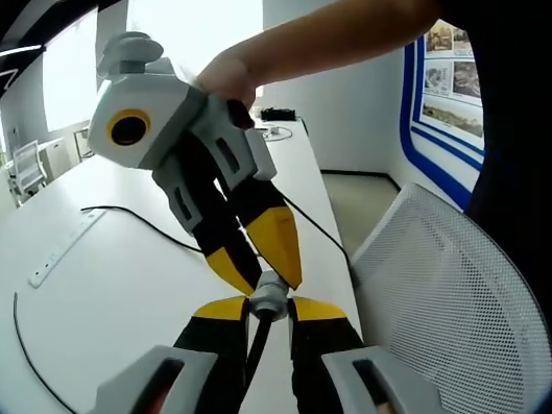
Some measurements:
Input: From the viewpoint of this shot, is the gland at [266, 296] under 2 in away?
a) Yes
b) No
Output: b
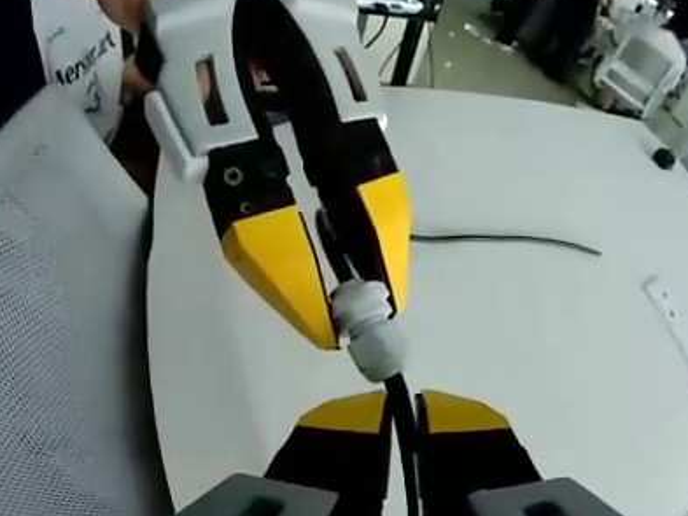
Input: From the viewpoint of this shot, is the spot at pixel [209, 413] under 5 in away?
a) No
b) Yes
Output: a
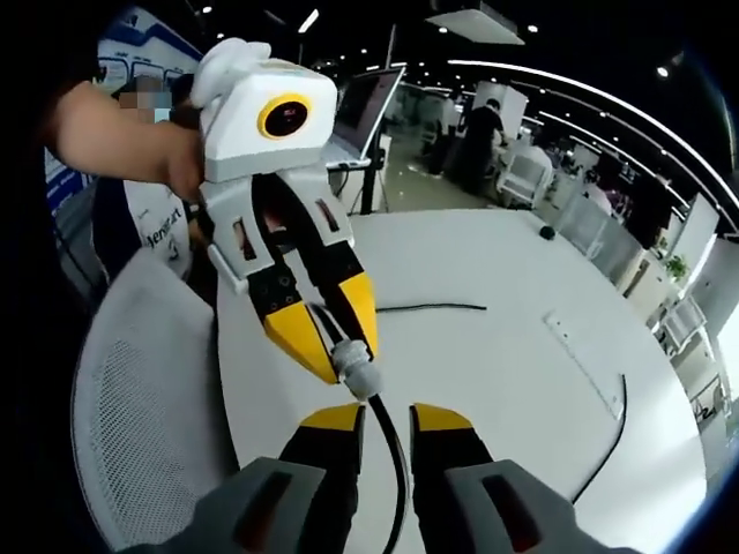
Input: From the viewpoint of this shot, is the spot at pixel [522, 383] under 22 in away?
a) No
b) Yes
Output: b
